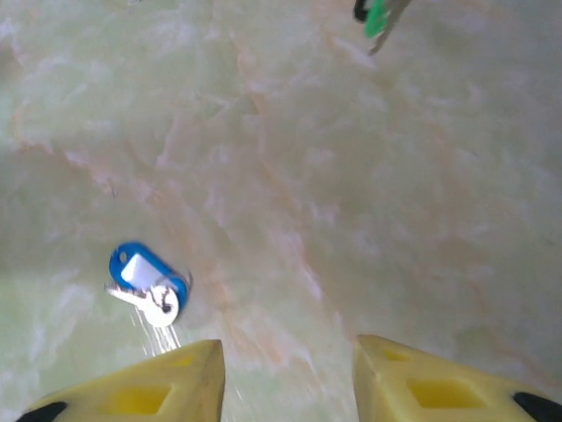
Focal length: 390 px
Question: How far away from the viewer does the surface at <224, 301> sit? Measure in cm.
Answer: 19.2

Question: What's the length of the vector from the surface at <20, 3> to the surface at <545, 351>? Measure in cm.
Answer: 36.7

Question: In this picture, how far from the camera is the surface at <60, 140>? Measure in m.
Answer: 0.232

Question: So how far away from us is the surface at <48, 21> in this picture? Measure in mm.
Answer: 256

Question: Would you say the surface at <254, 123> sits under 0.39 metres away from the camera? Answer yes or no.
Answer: yes

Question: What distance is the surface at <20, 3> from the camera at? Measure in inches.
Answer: 10.4

